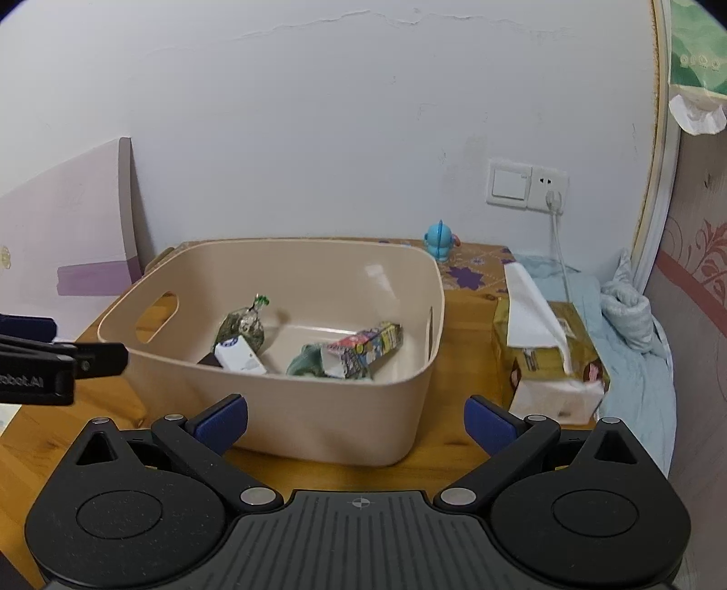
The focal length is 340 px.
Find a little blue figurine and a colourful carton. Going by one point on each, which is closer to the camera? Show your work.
Little blue figurine: pixel (440, 239), depth ≈ 55.6 cm
Colourful carton: pixel (364, 347), depth ≈ 32.9 cm
Compare the depths: 32.9 < 55.6
Answer: colourful carton
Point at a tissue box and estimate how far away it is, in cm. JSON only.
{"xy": [552, 363], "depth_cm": 27.0}
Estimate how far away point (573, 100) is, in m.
0.453
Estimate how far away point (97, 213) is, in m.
0.612
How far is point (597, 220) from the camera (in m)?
0.582
